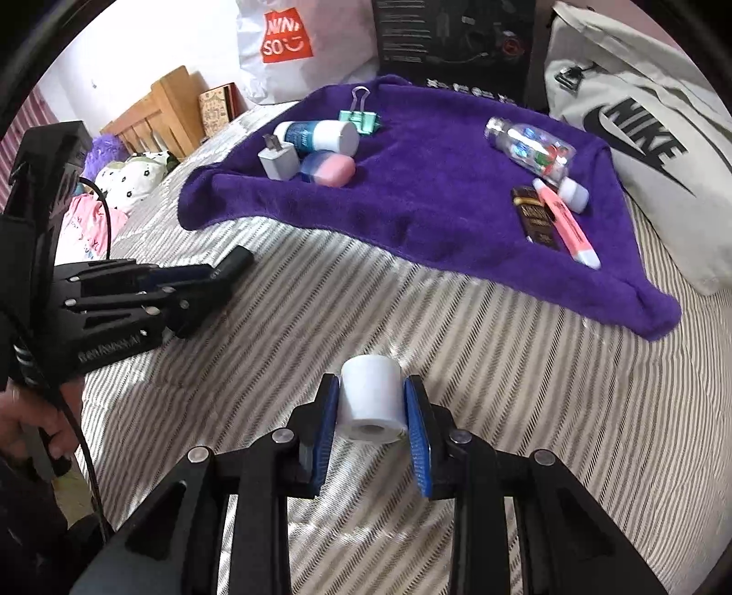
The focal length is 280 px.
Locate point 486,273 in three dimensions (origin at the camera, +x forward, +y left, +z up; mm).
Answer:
(147, -64, 21)

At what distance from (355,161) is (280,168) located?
6.5 centimetres

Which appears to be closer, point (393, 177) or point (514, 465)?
point (514, 465)

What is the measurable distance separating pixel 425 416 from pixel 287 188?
0.158 metres

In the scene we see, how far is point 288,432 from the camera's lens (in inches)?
3.10

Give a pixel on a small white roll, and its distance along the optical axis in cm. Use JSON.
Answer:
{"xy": [372, 398], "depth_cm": 10.4}

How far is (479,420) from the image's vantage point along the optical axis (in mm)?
122

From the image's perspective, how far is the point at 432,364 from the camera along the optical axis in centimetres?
13.9

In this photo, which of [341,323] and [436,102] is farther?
[436,102]

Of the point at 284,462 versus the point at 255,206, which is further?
the point at 255,206

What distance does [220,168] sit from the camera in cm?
19.4

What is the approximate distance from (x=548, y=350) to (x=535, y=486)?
0.099 meters

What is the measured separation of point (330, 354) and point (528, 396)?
10.7 cm

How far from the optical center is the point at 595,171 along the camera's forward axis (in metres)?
0.169

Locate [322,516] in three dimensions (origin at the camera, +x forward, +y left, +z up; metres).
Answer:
(0.107, 0.024, -0.098)

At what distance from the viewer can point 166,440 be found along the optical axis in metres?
0.130

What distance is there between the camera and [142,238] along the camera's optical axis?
0.771 ft

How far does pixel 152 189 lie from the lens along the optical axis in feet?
2.386
